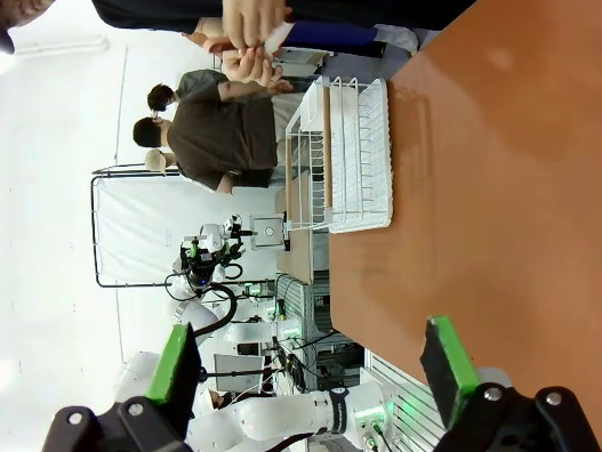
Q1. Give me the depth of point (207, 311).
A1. 122 cm

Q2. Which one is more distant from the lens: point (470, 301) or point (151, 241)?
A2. point (151, 241)

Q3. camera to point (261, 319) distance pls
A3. 302 cm

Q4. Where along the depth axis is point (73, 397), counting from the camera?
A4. 368 cm

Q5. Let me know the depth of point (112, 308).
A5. 388 cm

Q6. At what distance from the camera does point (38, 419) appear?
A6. 353 cm

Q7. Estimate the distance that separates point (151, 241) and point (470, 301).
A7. 376 cm

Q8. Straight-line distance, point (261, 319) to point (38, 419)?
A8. 301 cm

